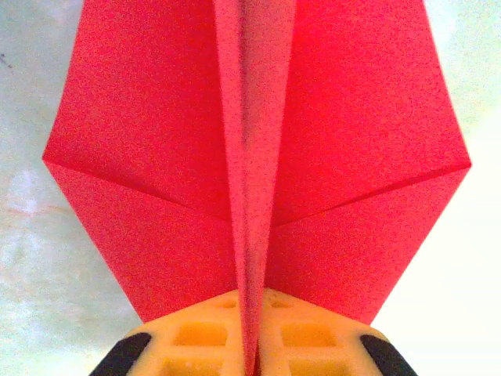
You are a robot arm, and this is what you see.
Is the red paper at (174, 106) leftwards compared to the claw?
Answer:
Yes
